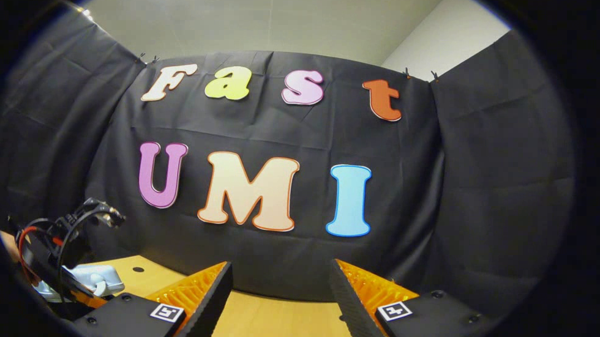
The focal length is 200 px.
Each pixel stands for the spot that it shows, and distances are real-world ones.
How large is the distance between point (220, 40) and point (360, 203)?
9.084 ft

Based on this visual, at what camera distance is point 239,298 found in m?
0.59

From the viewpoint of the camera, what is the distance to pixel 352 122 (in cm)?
87.1

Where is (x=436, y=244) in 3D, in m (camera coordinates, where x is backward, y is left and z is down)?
(-0.724, -0.683, 0.404)

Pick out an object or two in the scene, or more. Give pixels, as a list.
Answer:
- suitcase [96, 279]

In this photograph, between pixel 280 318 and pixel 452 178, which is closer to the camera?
pixel 280 318

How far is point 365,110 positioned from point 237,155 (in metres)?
0.64

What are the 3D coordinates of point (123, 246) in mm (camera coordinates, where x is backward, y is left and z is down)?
(-625, 902, 453)

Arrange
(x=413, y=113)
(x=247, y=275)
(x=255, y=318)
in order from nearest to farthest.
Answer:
(x=255, y=318) → (x=247, y=275) → (x=413, y=113)

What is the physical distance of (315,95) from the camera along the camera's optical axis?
89.7 cm

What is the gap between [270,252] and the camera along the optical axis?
2.268ft

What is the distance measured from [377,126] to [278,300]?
0.99m

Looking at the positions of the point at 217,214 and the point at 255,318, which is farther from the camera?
the point at 217,214

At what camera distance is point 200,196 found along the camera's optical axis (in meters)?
0.71

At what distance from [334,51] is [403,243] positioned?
2.55 metres

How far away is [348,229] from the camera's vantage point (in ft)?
2.41

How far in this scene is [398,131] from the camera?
0.87 meters

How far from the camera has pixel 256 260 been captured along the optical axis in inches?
26.70
